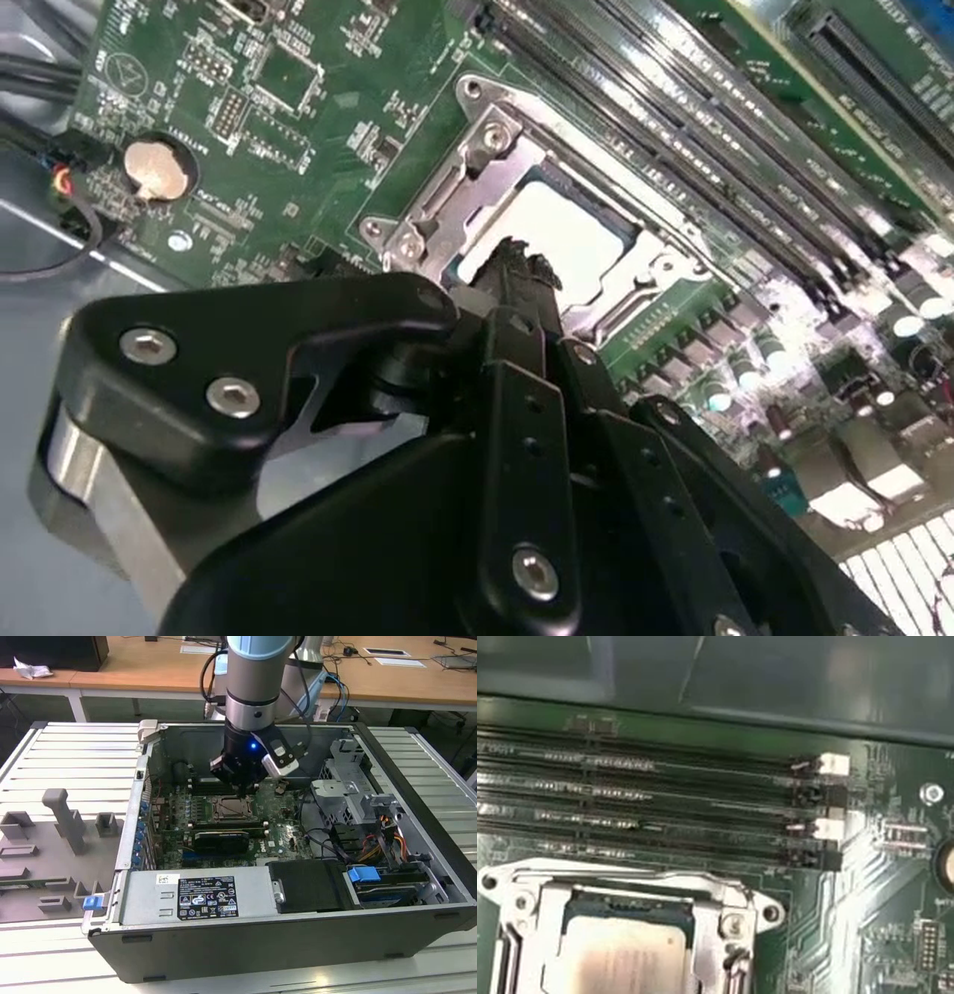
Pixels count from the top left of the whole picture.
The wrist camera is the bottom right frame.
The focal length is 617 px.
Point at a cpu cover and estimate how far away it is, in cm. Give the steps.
Location: (520, 959)
Endpoints: (493, 967), (749, 991)
Size in the image = √((749 - 493)² + (991 - 967)²) = 257 px
Physical size ≈ 8.3 cm
Depth = focal length × physical size / size in the image = 617 × 8.3 / 257 = 19.9 cm
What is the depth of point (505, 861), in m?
0.20
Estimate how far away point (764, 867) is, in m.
0.21
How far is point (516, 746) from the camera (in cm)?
20.8
